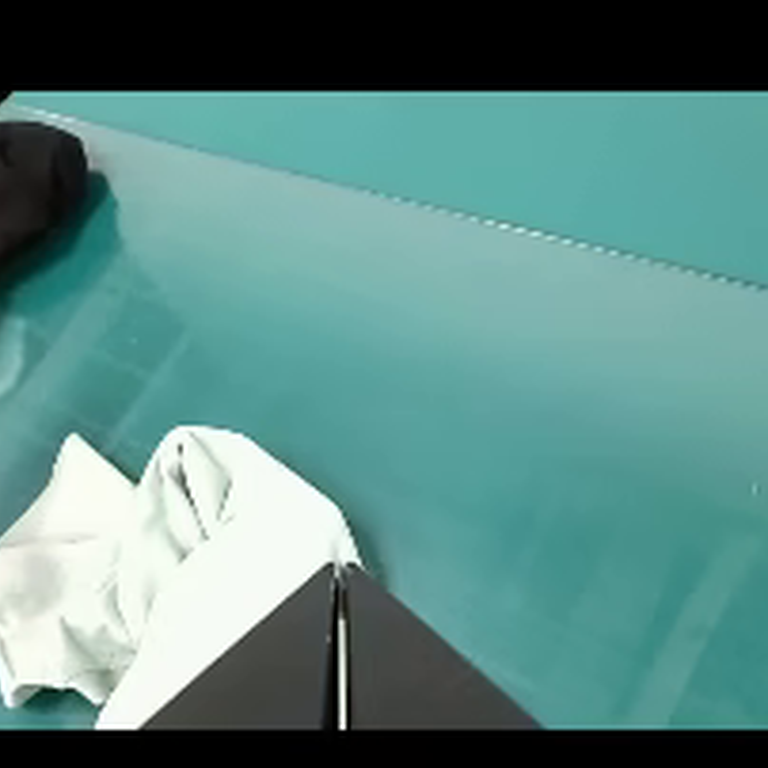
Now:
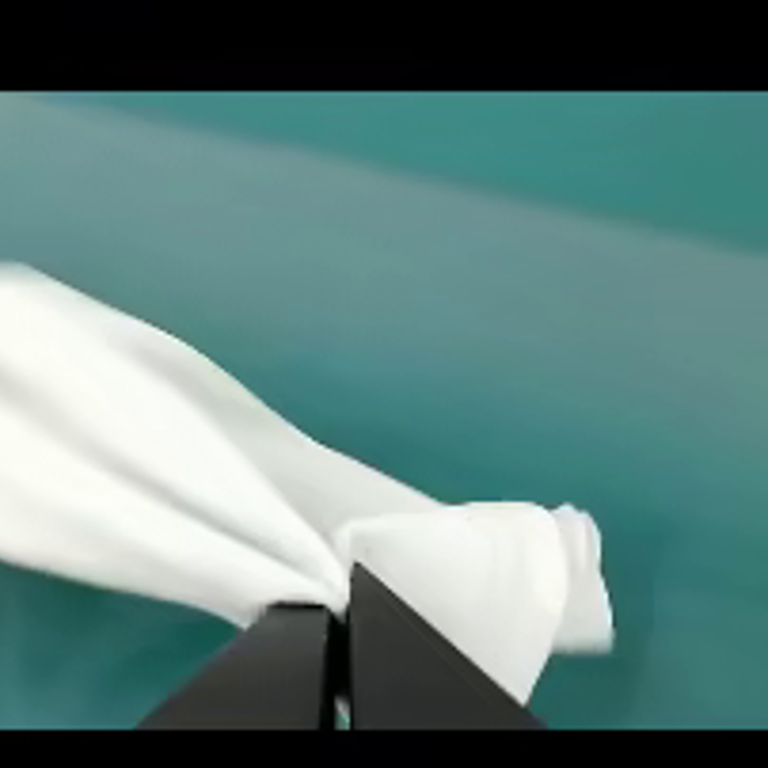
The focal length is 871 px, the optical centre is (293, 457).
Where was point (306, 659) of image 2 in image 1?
on the gripper
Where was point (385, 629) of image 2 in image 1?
on the gripper
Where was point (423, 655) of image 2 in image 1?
on the gripper
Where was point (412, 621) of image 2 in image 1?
on the gripper
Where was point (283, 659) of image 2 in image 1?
on the gripper
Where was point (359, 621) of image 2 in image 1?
on the gripper
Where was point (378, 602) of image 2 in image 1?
on the gripper
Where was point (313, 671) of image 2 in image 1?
on the gripper
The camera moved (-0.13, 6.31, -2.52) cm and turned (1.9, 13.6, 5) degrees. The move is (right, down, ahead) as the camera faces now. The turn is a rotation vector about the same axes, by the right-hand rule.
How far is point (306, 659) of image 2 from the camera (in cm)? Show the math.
Same point in image 1: it moves with the camera, so can't triangulate
Depth ≈ 12.2 cm
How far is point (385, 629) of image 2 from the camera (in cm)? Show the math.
Same point in image 1: it moves with the camera, so can't triangulate
Depth ≈ 13.5 cm
